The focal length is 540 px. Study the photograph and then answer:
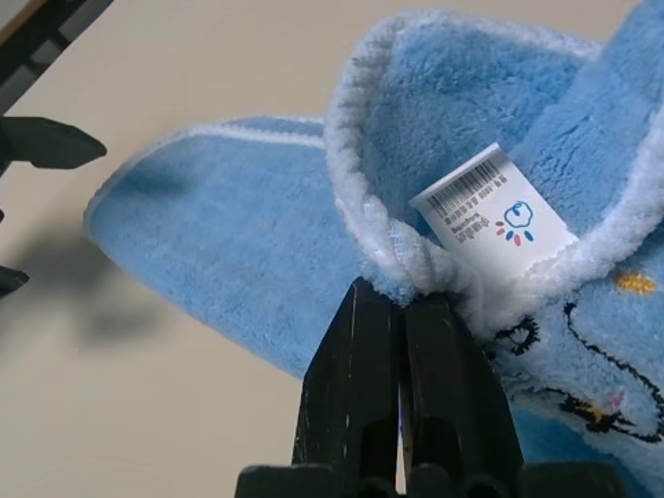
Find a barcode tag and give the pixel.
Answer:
(492, 215)

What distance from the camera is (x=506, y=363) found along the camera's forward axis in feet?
0.403

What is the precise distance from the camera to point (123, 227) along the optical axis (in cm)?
30.8

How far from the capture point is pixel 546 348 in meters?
0.120

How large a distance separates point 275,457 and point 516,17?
24.7cm

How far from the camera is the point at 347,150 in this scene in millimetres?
131

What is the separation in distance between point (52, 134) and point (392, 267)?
247 millimetres

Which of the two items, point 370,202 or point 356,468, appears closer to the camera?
point 356,468

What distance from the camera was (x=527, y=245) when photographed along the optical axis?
13.3cm

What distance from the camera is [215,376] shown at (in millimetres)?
243

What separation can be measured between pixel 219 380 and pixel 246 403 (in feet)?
0.070

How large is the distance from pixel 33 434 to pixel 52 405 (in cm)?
1.6

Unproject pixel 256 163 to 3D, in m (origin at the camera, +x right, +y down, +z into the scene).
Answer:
(-0.039, -0.045, 0.282)

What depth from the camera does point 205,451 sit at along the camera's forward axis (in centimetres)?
22.2

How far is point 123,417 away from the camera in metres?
0.257

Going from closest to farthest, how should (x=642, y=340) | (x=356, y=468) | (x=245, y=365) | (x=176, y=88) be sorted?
(x=356, y=468), (x=642, y=340), (x=245, y=365), (x=176, y=88)

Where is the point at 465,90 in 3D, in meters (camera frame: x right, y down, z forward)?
(0.038, -0.045, 0.152)

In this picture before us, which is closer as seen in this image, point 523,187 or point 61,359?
point 523,187
